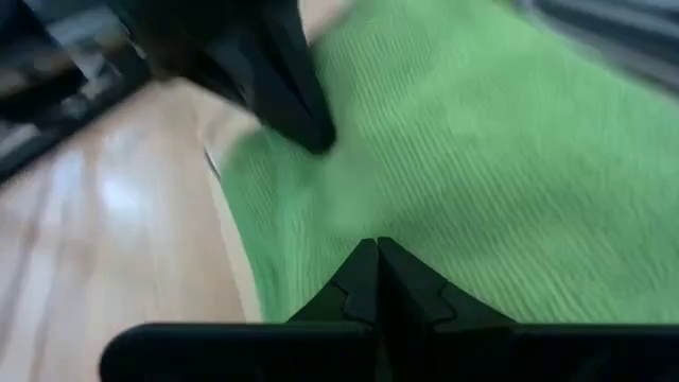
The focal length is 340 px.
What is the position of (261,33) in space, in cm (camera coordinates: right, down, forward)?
(-3.2, -6.4, 13.7)

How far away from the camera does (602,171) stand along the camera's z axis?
91 mm

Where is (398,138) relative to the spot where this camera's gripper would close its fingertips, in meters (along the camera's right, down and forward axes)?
(0.009, -0.037, 0.009)

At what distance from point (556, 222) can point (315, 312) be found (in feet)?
0.228

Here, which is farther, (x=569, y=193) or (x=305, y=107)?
(x=305, y=107)

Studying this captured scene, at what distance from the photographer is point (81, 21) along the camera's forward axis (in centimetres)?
11.9

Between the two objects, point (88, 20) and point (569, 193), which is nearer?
point (569, 193)

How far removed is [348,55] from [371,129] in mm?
36

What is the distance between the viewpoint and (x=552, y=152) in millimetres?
97

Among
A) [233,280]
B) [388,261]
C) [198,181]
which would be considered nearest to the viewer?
[388,261]

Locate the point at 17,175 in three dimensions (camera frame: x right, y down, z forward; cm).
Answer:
(-52.6, -3.0, 55.4)

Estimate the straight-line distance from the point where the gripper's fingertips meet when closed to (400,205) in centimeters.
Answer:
1.7

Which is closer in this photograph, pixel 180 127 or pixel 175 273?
pixel 175 273

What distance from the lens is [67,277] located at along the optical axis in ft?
1.116

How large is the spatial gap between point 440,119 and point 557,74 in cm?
3.8

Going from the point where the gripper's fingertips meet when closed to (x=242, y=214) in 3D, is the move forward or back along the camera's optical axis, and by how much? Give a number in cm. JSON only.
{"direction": "forward", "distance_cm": 4.0}

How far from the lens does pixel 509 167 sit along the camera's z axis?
0.098 m

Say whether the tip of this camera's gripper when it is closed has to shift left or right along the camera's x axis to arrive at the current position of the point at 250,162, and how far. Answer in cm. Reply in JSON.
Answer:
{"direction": "left", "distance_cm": 5.0}

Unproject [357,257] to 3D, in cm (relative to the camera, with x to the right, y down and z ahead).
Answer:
(0.4, 1.7, 9.0)

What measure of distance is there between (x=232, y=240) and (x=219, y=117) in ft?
0.606

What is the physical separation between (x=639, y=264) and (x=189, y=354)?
100mm

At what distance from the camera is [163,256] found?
302 mm

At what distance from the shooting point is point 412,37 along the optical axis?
13.4 centimetres

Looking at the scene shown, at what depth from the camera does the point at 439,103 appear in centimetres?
11.8

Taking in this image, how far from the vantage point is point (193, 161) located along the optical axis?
1.213 ft

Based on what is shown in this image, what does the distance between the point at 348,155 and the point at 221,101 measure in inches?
13.49

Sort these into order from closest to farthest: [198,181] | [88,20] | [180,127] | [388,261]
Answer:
[388,261]
[88,20]
[198,181]
[180,127]
